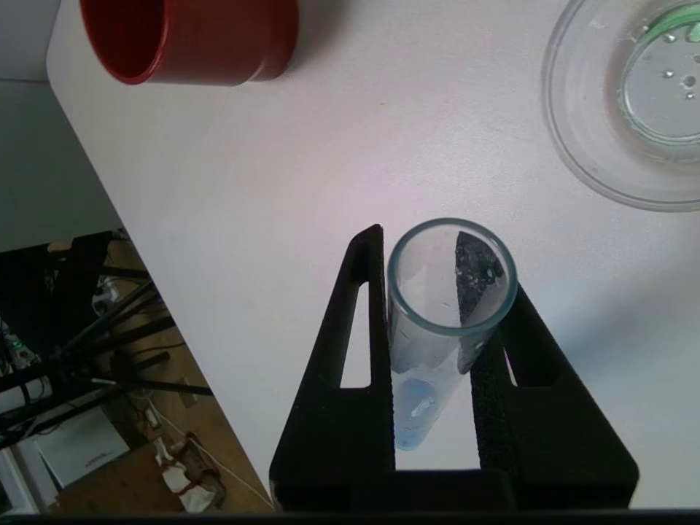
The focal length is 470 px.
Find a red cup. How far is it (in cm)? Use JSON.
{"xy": [187, 36], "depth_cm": 22.3}
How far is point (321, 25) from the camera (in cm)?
27.6
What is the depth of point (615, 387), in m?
0.227
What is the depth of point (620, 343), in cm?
22.1
